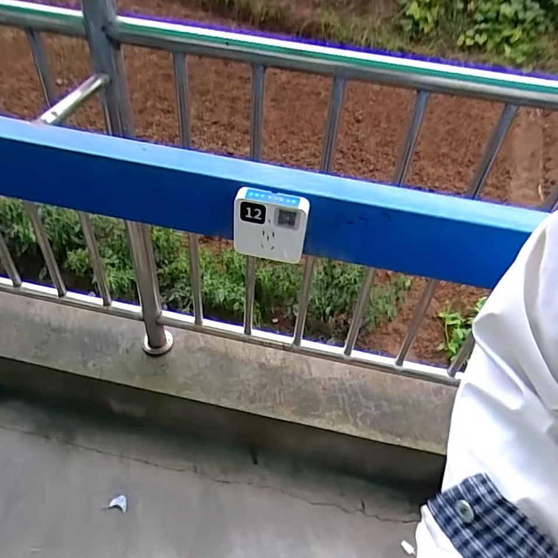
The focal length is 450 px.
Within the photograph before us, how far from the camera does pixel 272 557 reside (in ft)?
3.542

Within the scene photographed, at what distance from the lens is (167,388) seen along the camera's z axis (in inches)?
43.89

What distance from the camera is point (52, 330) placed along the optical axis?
117.4 centimetres

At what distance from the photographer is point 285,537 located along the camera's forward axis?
1.102m

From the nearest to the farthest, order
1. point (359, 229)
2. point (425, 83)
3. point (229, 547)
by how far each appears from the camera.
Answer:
point (359, 229) < point (425, 83) < point (229, 547)

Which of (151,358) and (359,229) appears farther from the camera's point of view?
(151,358)

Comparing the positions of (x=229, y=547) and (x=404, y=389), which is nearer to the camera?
(x=229, y=547)

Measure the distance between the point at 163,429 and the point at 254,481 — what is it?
0.281 m

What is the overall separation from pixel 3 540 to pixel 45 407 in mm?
316

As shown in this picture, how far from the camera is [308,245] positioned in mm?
571

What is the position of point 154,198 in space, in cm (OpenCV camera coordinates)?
(-15.9, -10.3, 56.9)

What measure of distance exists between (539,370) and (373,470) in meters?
0.982

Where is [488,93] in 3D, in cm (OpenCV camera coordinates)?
(29.7, -26.2, 62.9)

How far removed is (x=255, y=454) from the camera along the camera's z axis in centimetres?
120.1

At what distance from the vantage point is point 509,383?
315 mm

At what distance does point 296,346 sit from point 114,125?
63.6 cm

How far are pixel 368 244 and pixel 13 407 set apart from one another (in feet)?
3.639

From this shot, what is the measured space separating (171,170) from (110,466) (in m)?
0.916

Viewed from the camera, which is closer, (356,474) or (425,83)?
(425,83)

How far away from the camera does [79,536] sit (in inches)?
40.51

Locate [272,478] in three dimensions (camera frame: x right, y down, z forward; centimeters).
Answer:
(-1.6, 52.8, 117.5)

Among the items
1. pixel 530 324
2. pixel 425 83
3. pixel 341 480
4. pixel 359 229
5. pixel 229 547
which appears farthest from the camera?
pixel 341 480

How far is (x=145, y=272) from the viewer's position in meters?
1.019
